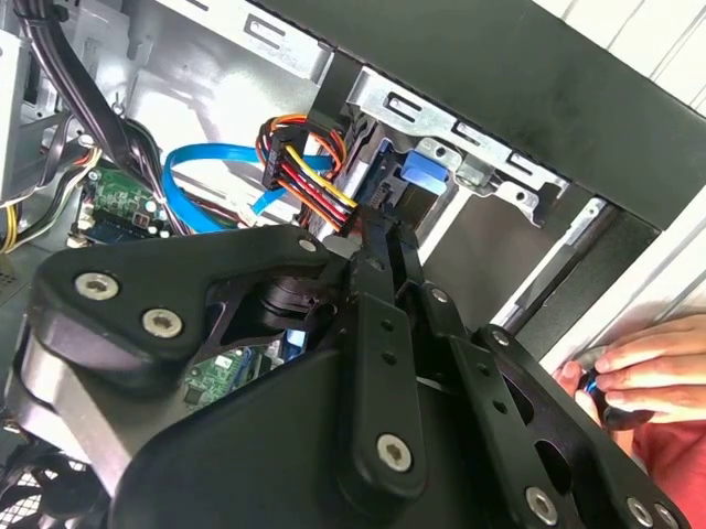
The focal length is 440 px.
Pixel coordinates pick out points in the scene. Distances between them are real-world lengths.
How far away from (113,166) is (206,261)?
10.73 inches

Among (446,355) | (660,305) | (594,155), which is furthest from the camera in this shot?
(660,305)

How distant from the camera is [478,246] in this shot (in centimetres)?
25.9

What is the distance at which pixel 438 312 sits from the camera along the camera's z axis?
0.117m

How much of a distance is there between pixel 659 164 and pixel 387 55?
9.7 cm

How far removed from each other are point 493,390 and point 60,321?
0.255 ft

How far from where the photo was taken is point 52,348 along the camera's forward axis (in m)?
0.067

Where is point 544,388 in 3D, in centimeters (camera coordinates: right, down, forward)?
(4.6, 3.0, 10.4)

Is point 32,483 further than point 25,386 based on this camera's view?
Yes

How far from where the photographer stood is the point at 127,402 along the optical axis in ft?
0.218

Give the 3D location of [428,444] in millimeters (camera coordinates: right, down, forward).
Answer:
(14, 32, 77)

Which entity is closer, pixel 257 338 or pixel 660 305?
pixel 257 338

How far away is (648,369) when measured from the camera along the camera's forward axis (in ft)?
1.175

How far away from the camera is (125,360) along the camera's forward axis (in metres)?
0.065

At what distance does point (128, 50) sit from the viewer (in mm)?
228

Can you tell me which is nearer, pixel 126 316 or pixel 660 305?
pixel 126 316

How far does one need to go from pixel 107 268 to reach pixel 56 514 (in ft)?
1.175

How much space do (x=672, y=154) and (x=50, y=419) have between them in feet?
0.597

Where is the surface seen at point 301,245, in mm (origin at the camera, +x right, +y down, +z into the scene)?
(-12, -4, 111)

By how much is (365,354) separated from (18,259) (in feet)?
1.159

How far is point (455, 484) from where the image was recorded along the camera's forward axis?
0.236 ft

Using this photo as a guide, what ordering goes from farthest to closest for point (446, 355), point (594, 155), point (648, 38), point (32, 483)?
point (32, 483), point (648, 38), point (594, 155), point (446, 355)

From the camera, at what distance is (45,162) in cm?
23.6
